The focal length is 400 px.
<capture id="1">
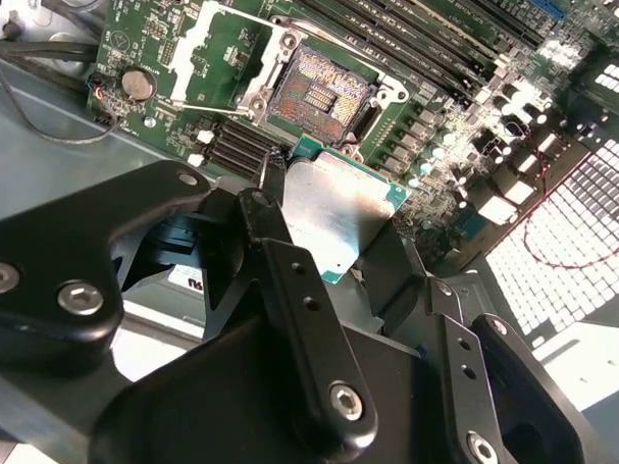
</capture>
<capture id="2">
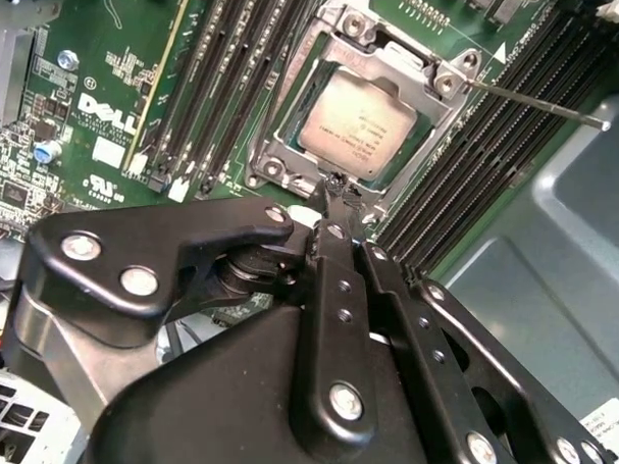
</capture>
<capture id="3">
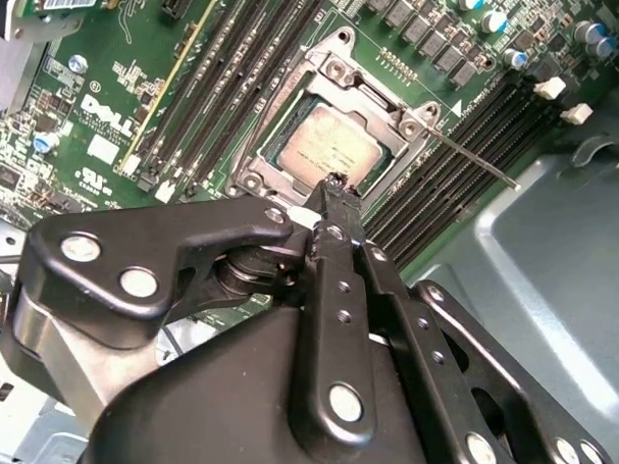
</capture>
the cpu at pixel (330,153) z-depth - 20.1 cm
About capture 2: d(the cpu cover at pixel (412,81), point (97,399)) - 15.3 cm
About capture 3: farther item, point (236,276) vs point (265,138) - point (265,138)
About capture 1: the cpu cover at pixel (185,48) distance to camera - 25.7 cm
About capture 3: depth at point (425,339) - 8.9 cm
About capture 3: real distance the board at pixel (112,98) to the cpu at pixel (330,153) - 11.0 cm
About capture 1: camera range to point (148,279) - 10.1 cm
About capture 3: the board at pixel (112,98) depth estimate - 19.2 cm
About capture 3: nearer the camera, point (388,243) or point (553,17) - point (553,17)
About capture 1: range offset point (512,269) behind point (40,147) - 3.8 cm
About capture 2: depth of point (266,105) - 17.7 cm
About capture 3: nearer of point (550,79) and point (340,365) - point (340,365)
